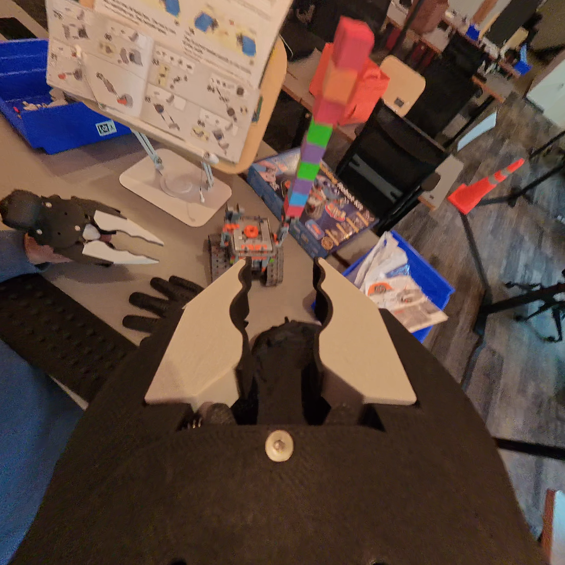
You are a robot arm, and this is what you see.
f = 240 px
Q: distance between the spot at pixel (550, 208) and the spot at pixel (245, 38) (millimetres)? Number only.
5349
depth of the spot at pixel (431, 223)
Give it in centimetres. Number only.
262.8
